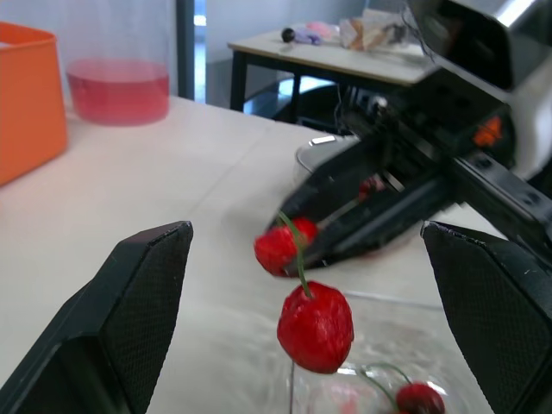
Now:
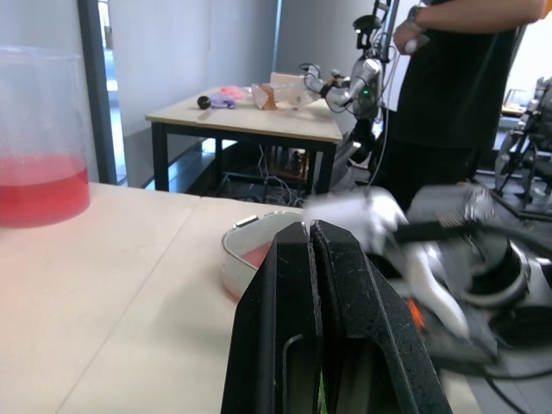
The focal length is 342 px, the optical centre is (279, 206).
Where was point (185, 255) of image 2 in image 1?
[255, 171]
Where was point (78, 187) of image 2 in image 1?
[158, 95]
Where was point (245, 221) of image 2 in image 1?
[322, 141]
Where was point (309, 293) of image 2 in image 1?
on the gripper
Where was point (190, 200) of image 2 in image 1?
[265, 123]
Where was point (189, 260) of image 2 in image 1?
[258, 175]
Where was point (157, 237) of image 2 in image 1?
[229, 151]
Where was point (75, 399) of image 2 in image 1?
hidden
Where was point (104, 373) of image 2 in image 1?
hidden
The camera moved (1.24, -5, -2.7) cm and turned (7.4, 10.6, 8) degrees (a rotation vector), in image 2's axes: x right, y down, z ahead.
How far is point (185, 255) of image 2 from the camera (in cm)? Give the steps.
Same point in image 1: (255, 171)
Lens distortion: small
Corrected for the turn = (255, 171) rotated by (-7.4, -10.6, -8) degrees = (188, 223)
Shift in y = 223 - 255 = -32 px
Pixels from centre = 223 - 206 = 17 px
Depth = (focal length · move down - pixels from centre · move ahead) / shift = (342 · (-5) - 17 · (-2.7)) / (-32) = (-1710 - (-45.9)) / (-32) = -1664.1 / (-32) = 52.0 cm
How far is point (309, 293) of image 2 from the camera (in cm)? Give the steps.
Same point in image 1: it moves with the camera, so can't triangulate
Depth by eye ≈ 6.3 cm
